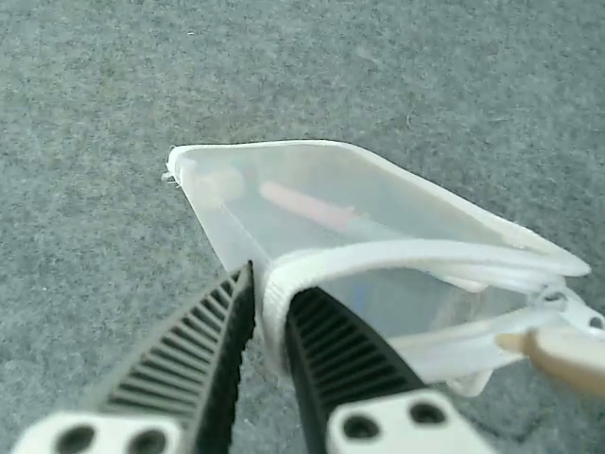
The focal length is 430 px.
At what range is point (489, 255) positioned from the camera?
0.141 meters

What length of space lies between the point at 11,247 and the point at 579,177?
0.395 m

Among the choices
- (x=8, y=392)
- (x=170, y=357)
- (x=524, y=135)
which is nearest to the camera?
(x=170, y=357)

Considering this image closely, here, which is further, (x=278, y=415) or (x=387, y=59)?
(x=387, y=59)

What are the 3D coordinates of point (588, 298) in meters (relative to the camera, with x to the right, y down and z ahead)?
(0.195, 0.047, 0.291)

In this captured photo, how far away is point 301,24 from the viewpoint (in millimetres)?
338

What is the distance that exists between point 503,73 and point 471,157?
0.081m

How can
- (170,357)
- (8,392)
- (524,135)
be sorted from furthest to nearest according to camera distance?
(524,135) → (8,392) → (170,357)

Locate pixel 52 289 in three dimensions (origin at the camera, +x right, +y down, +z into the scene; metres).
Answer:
(-0.156, 0.037, 0.267)

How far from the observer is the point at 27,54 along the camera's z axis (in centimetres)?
30.9

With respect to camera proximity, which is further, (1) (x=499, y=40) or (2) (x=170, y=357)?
(1) (x=499, y=40)

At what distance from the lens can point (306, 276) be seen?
0.393 ft

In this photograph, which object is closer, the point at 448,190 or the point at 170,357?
the point at 170,357

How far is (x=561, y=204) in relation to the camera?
12.14 inches

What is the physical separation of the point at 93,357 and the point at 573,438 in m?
0.303

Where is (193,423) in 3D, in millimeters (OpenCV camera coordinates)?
(-20, 35, 78)

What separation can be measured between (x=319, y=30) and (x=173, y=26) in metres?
0.113

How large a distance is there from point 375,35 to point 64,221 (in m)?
0.267

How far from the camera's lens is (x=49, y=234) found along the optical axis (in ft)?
0.905

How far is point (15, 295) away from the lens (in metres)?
0.264

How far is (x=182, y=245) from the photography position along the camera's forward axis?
0.921 ft

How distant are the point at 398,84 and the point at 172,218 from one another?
0.645ft

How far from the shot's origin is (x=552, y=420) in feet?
0.885
